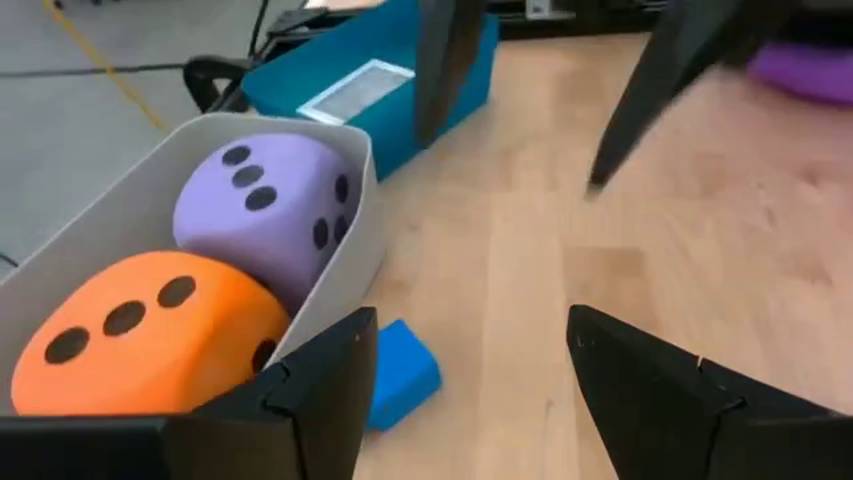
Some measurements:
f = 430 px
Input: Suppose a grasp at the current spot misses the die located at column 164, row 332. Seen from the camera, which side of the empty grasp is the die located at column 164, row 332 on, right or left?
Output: Left.
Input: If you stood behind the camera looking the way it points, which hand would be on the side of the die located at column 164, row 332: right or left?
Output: Left.
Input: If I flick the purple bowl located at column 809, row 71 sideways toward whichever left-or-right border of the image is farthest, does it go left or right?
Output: Left.
